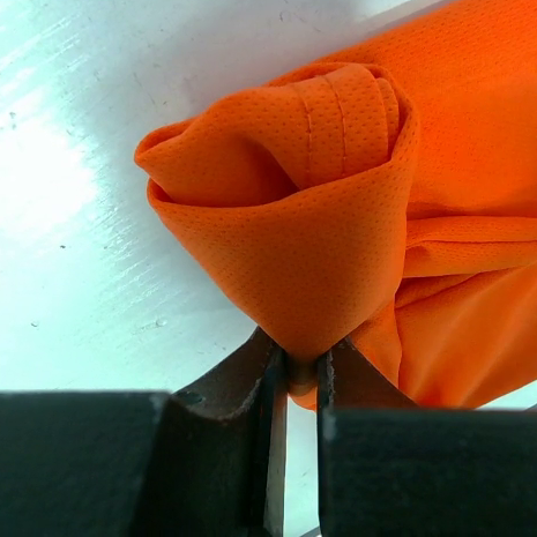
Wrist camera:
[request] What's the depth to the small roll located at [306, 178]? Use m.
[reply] About 0.089 m.
